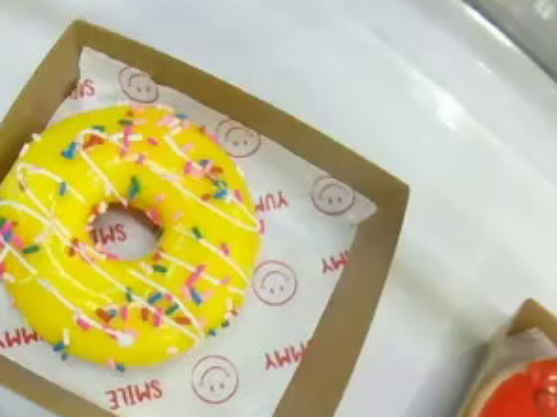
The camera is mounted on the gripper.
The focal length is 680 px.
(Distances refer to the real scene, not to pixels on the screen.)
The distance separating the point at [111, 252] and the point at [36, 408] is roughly 61 mm.
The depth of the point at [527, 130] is 327 mm.
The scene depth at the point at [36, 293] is 203 mm.
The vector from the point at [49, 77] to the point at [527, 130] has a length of 227 mm.
